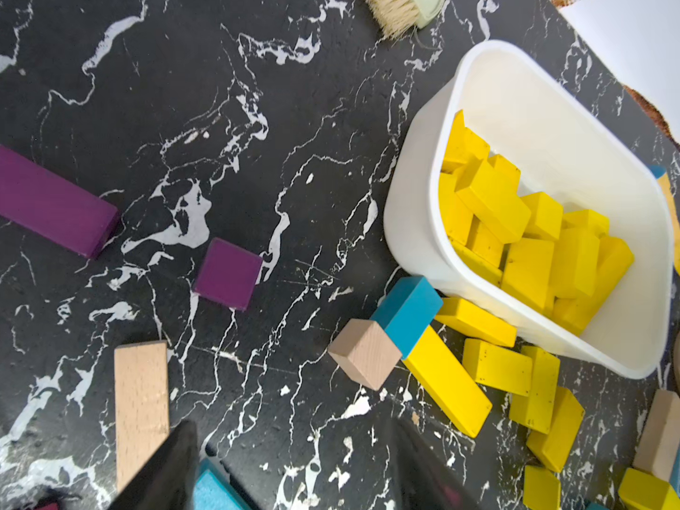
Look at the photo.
[INFO] nearer the camera, the point at (580, 397) or the point at (262, 58): The point at (262, 58).
[INFO] the point at (214, 307) observed depth: 18.2 centimeters.
[INFO] viewer distance to the point at (286, 194): 21.4 centimeters.
[INFO] less depth (the point at (89, 208) vs the point at (383, 262)): The point at (89, 208).
